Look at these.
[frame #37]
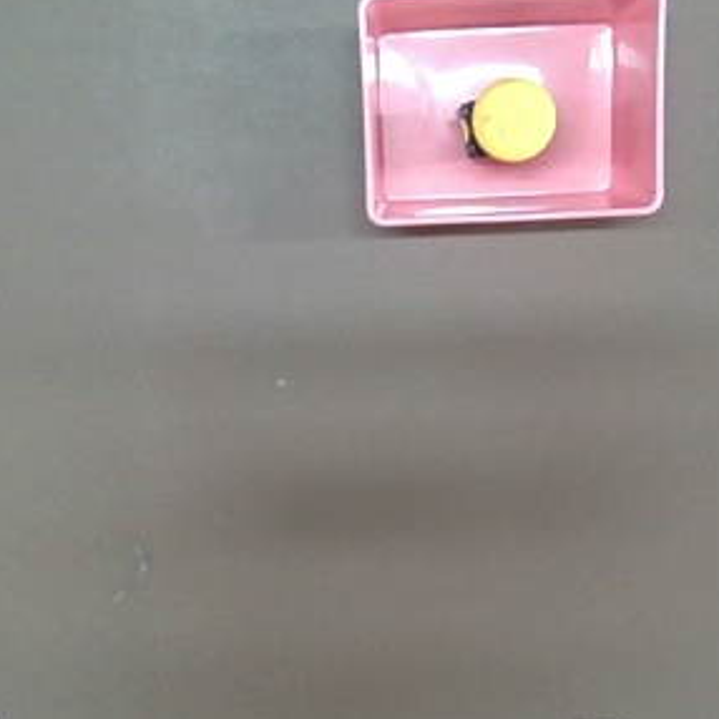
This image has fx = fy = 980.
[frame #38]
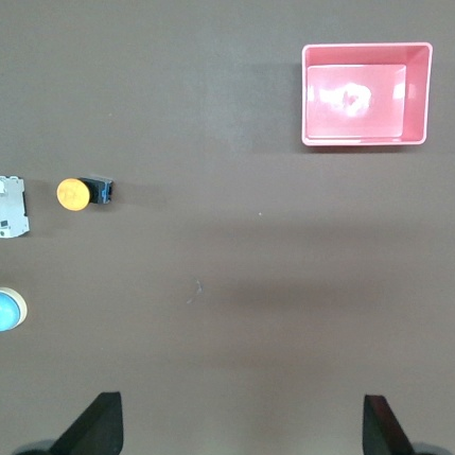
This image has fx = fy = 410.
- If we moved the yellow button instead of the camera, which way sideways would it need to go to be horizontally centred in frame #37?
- left
